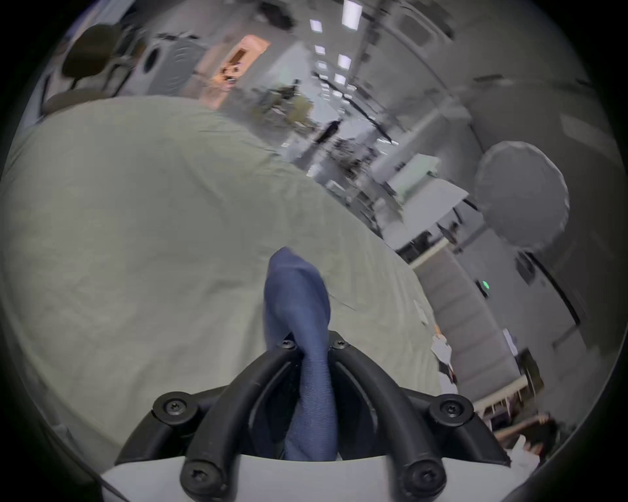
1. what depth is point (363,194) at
544 cm
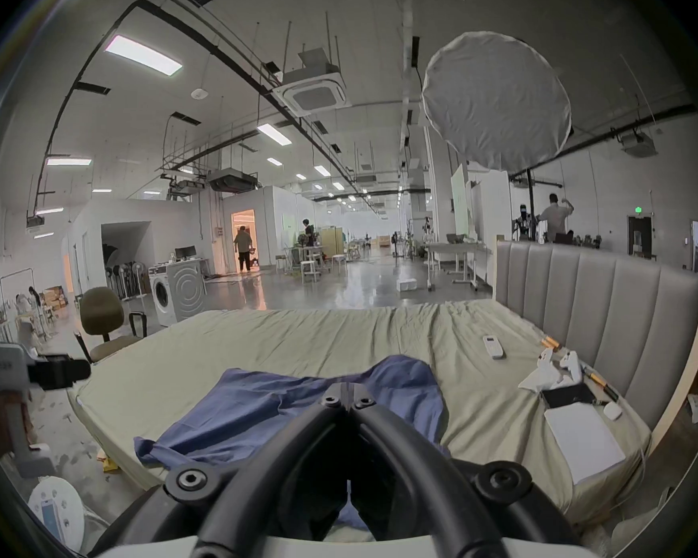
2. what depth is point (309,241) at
695 cm
